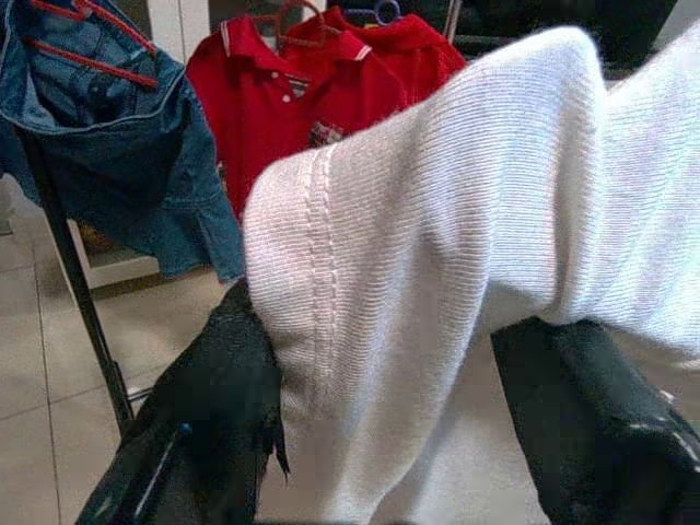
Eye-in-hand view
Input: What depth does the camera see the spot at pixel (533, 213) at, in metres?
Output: 0.067 metres
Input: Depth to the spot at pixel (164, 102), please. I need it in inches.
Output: 19.3 inches
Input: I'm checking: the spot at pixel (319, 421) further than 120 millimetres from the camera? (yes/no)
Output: No
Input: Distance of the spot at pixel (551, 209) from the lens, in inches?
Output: 2.6 inches
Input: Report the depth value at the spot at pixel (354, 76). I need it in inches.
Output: 27.2 inches
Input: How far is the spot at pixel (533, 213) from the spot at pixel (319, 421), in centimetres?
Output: 5.3 centimetres
